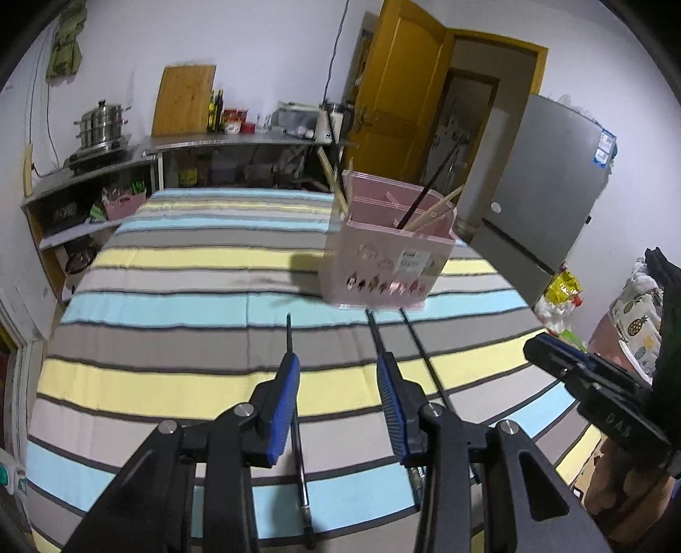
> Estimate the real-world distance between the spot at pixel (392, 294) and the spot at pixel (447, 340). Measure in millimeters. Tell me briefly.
~93 mm
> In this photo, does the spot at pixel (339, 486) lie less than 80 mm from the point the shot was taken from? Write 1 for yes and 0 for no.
0
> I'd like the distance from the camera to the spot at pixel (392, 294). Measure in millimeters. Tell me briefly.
Somewhere near 326 mm.
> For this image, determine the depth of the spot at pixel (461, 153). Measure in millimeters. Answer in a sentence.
The spot at pixel (461, 153) sits about 3356 mm away.
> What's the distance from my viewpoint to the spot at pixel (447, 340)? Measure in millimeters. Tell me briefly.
Estimated at 312 mm.
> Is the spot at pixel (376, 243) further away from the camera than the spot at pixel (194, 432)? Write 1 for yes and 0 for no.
1
